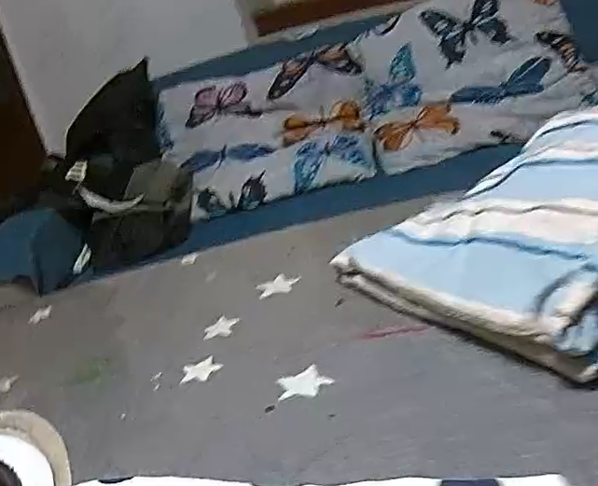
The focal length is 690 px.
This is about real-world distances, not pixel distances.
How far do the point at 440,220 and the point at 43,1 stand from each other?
2093 mm

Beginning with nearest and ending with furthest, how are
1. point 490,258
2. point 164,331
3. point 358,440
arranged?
1. point 358,440
2. point 490,258
3. point 164,331

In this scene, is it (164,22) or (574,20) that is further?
(164,22)

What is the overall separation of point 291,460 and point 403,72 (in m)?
1.60

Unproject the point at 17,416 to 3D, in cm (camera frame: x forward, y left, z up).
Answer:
(40.6, 18.1, -10.0)

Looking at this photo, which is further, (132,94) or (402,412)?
(132,94)

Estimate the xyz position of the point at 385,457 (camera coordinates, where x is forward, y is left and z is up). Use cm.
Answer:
(26.4, -3.4, -8.5)

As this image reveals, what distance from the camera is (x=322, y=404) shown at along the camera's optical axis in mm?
312

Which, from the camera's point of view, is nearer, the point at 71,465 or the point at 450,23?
the point at 71,465

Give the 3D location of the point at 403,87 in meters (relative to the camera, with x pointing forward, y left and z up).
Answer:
(1.767, -0.258, 0.411)

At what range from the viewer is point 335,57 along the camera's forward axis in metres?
1.81

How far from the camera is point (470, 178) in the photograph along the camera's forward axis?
1.48 meters

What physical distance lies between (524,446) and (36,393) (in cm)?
31.8

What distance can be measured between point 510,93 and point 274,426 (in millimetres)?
1556

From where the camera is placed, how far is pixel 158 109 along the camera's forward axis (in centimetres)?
199.6

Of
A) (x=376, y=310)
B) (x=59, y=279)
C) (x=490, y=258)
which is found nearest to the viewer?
(x=490, y=258)

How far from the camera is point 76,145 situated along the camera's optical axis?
2.05 metres

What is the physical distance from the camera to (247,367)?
14.44 inches

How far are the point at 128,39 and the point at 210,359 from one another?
6.394 feet

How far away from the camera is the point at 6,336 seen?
54.8cm

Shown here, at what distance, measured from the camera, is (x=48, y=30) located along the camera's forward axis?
83.97 inches

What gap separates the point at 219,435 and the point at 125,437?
0.06 metres

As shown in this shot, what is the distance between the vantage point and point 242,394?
0.34m
